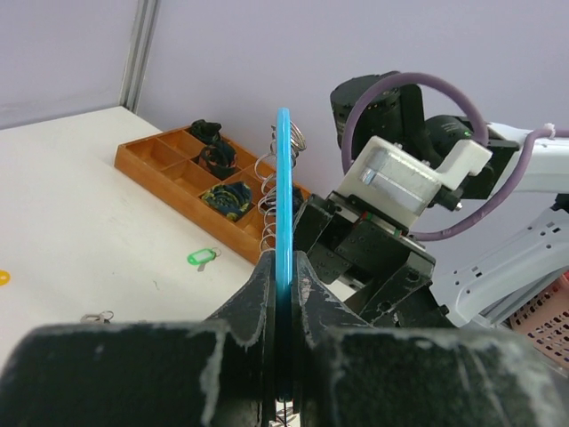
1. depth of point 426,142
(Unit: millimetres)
287
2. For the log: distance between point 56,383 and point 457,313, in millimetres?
505
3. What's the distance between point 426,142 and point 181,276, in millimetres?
391
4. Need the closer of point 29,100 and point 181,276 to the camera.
point 181,276
